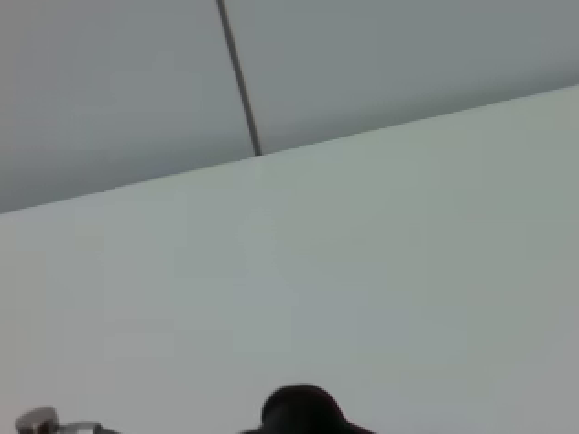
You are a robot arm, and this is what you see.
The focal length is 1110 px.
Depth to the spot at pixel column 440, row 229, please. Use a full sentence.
The spot at pixel column 440, row 229 lies at roughly 545 mm from the camera.
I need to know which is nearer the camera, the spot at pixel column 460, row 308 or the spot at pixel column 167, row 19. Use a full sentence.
Of the spot at pixel column 460, row 308 and the spot at pixel column 167, row 19, the camera is closer to the spot at pixel column 460, row 308.
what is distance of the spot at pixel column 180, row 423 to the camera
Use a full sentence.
The depth of the spot at pixel column 180, row 423 is 472 mm.
